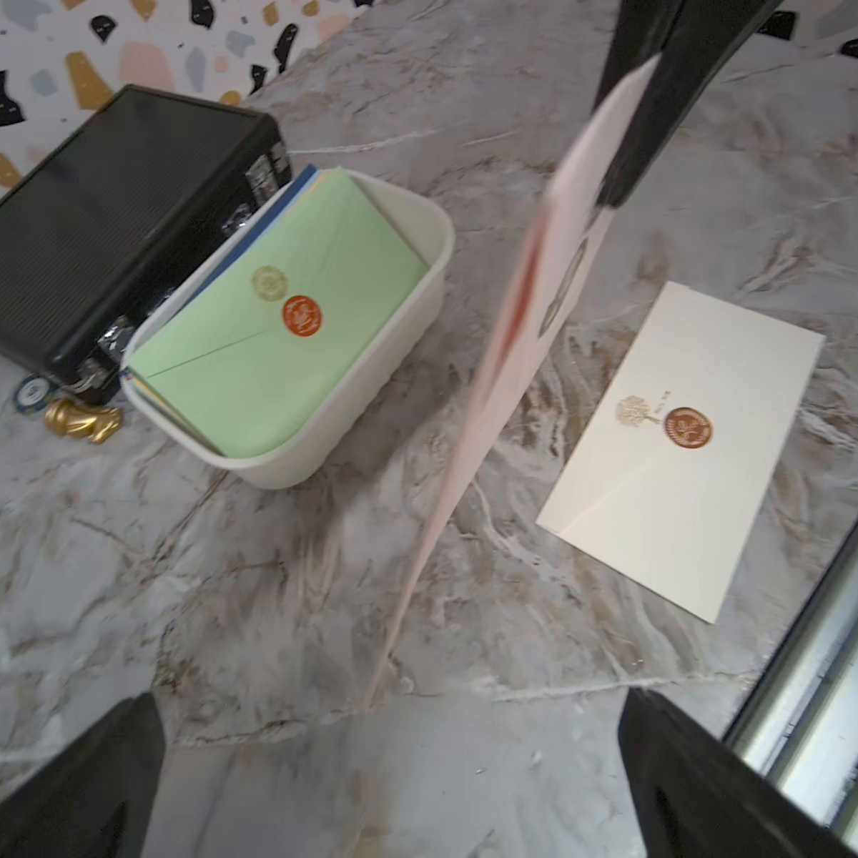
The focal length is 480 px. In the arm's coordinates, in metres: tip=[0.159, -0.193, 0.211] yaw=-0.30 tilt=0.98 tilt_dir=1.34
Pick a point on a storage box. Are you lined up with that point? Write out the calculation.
Storage box: pixel (417, 313)
Spot straight below the gripper: (428, 729)
Gap right in the picture: about 0.004 m
Gap up in the picture: about 0.246 m
Picture right, in the arm's axes = (cos(yaw), sin(yaw)) = (cos(-0.30), sin(-0.30)) = (0.955, -0.296)
Picture up, in the arm's axes = (-sin(yaw), cos(yaw)) = (0.296, 0.955)
Move = gap right * picture right + gap up * picture up = 0.004 * (0.955, -0.296) + 0.246 * (0.296, 0.955) = (0.077, 0.234) m
Target = tip + move = (0.159, -0.193) + (0.077, 0.234) = (0.236, 0.041) m
Length of the move = sqrt(0.077^2 + 0.234^2) = 0.246 m
Lined up (within 0.02 m)? 0.246 >= 0.02, so no
